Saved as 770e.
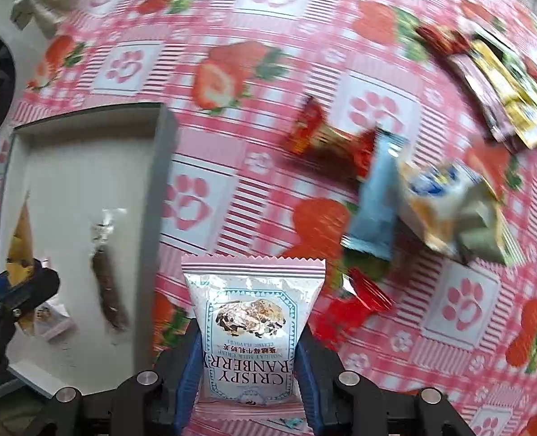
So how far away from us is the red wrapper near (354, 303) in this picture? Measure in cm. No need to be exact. roughly 18 cm
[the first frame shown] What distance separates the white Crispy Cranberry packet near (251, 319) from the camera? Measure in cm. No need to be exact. roughly 10 cm
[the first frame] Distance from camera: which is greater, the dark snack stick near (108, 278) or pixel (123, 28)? pixel (123, 28)
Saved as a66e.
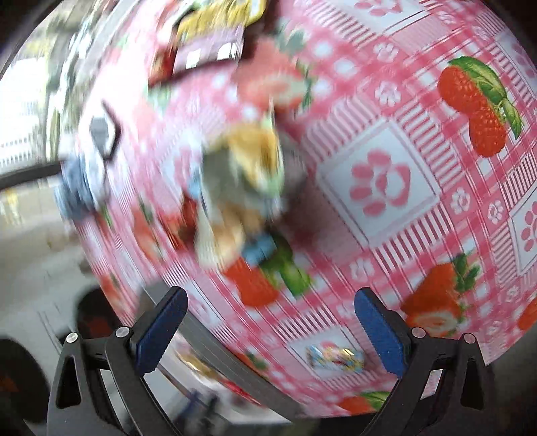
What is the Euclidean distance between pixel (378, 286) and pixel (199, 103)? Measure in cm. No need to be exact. roughly 24 cm
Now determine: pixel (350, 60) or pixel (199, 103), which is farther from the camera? pixel (199, 103)
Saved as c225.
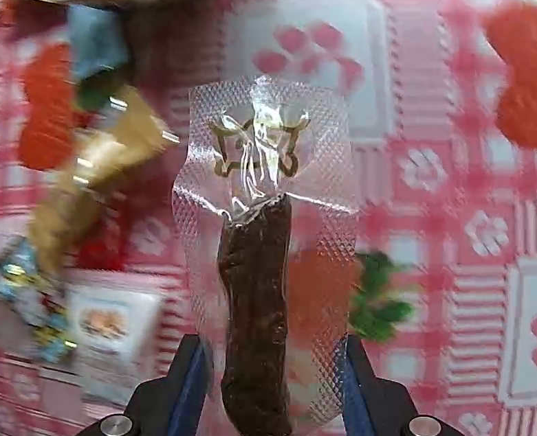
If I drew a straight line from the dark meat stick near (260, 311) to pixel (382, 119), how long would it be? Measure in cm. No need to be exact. roughly 11 cm
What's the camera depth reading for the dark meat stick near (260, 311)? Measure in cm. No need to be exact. roughly 10 cm
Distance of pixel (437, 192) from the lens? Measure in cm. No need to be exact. roughly 17 cm
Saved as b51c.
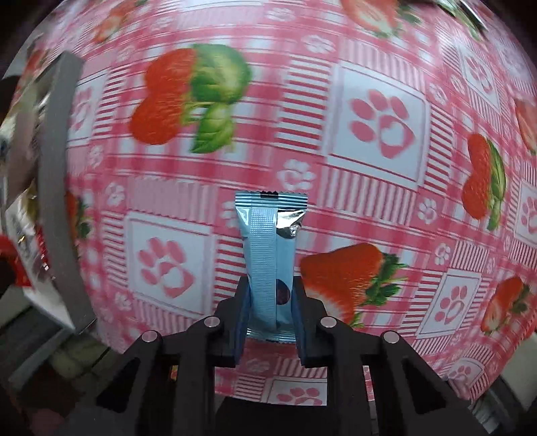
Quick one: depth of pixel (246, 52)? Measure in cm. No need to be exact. roughly 10 cm
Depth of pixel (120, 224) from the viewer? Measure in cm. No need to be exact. roughly 13 cm
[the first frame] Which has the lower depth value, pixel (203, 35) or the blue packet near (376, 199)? the blue packet near (376, 199)
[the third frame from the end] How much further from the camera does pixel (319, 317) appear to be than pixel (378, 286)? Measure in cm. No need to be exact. roughly 3 cm
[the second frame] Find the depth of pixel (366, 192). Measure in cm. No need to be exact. roughly 14 cm
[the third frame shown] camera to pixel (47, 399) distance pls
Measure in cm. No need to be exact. roughly 21 cm
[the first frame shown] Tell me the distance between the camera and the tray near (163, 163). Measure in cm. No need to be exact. roughly 20 cm
